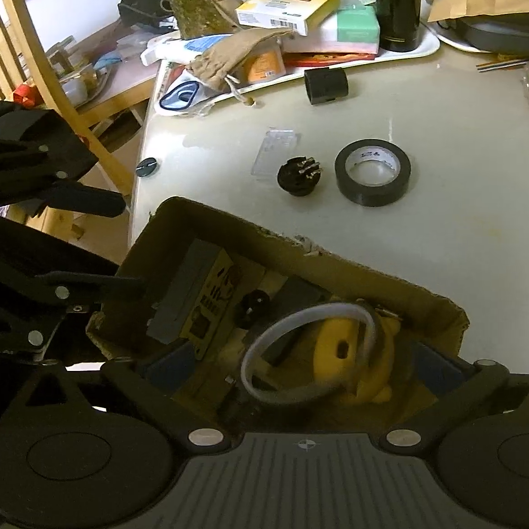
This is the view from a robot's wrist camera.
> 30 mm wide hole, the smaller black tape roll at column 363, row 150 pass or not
no
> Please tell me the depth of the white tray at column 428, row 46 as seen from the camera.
397 mm
